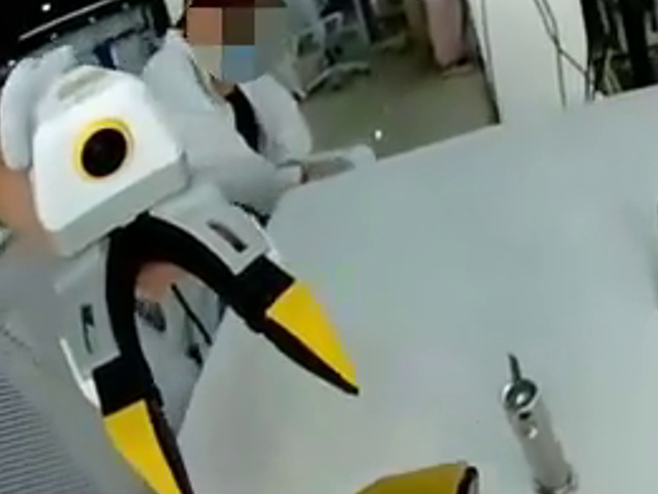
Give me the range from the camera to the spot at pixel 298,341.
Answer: The camera is 8 inches from the spot at pixel 298,341.
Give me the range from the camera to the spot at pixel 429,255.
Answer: The camera is 15 inches from the spot at pixel 429,255.
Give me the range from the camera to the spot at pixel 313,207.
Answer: The camera is 21 inches from the spot at pixel 313,207.
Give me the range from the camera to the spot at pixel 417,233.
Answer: The camera is 16 inches from the spot at pixel 417,233.
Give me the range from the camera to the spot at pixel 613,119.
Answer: The camera is 17 inches from the spot at pixel 613,119.
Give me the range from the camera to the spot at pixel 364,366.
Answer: The camera is 12 inches from the spot at pixel 364,366.
